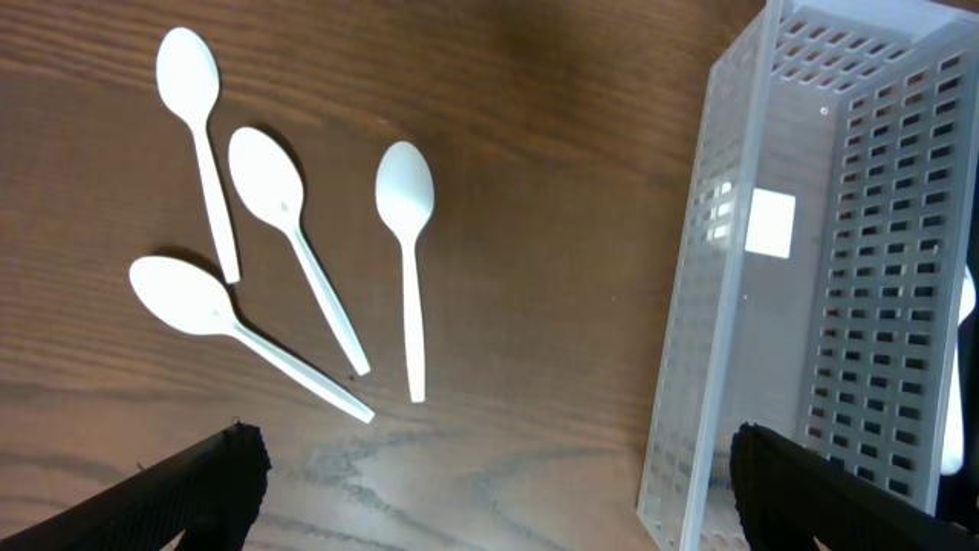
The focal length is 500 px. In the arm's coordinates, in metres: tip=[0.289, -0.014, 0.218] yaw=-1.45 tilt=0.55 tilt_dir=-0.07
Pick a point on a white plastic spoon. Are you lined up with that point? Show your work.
White plastic spoon: pixel (406, 190)
Where the gripper would land: (451, 356)
Error right in the picture ≈ -0.030 m
Error up in the picture ≈ 0.106 m
Picture right, in the arm's axes = (cos(yaw), sin(yaw)) = (cos(-1.45), sin(-1.45)) = (0.121, -0.993)
Picture up, in the arm's axes = (-sin(yaw), cos(yaw)) = (0.993, 0.121)
Move = error right · picture right + error up · picture up = -0.030 · (0.121, -0.993) + 0.106 · (0.993, 0.121) = (0.102, 0.043) m
New position = tip + move = (0.289, -0.014) + (0.102, 0.043) = (0.391, 0.029) m
Distance to move = √(0.102² + 0.043²) = 0.111 m
Lined up (within 0.02 m)? 0.111 ≥ 0.02, so no
